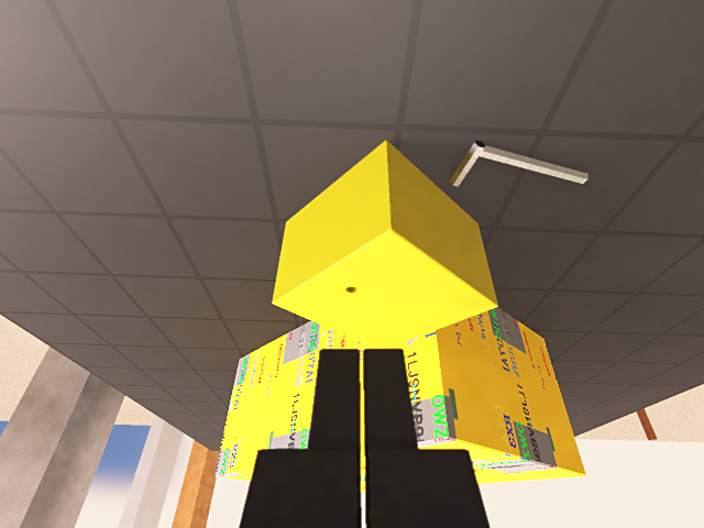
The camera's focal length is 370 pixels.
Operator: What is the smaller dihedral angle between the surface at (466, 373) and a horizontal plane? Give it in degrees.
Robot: 90
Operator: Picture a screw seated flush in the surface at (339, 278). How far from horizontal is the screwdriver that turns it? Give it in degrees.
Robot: 90
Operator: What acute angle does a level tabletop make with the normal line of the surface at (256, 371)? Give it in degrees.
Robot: 0
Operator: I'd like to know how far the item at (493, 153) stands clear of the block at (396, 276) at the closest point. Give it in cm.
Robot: 0.6
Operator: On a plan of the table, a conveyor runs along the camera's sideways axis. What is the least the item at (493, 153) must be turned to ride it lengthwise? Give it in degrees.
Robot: 16
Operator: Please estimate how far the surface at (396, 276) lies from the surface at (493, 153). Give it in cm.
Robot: 5.7
